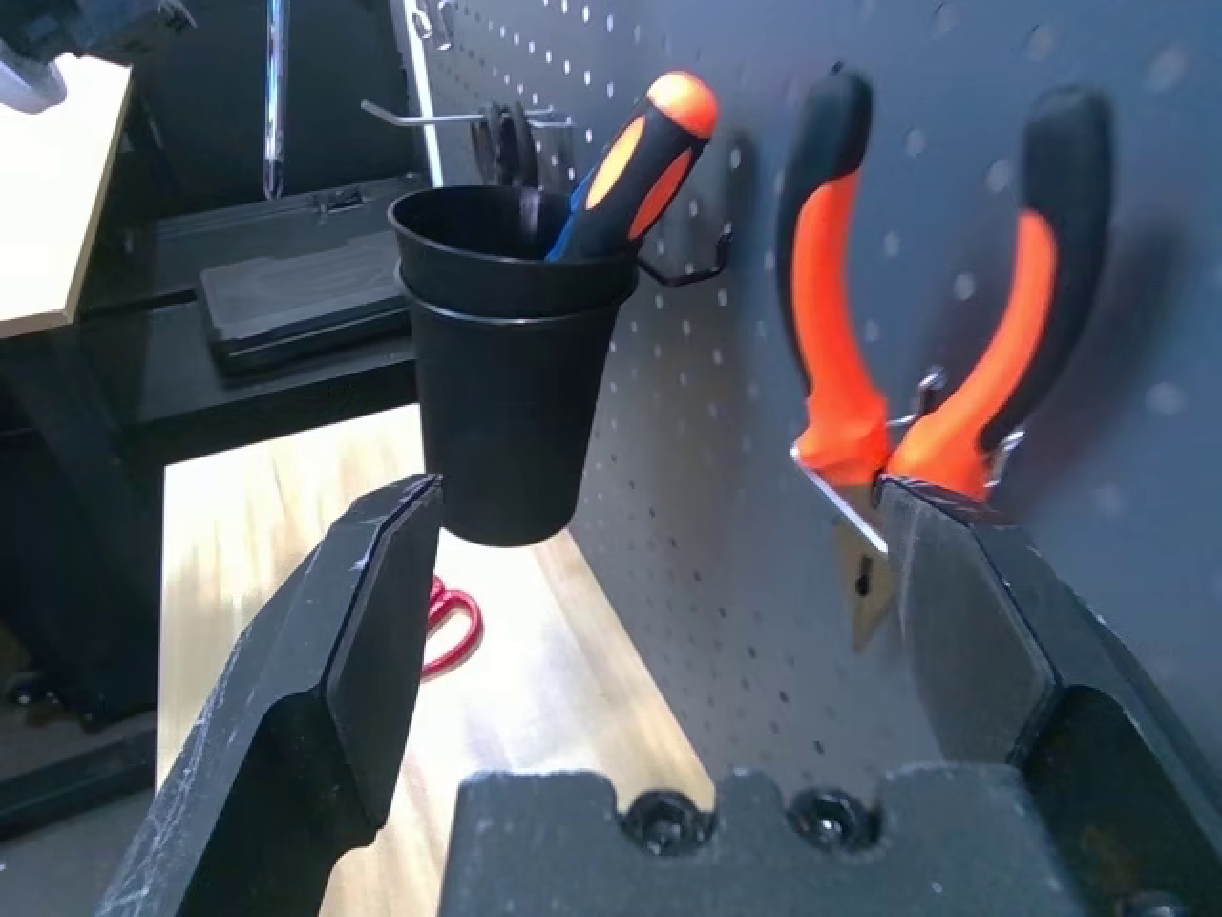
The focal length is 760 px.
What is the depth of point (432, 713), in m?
0.465
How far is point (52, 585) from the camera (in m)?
0.928
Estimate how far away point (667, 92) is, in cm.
21.5
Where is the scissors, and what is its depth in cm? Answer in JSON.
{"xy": [447, 602], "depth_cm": 52.5}
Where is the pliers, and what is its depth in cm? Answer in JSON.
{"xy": [948, 449], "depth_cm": 15.6}
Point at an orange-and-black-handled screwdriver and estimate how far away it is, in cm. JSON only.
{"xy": [634, 182], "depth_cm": 22.6}
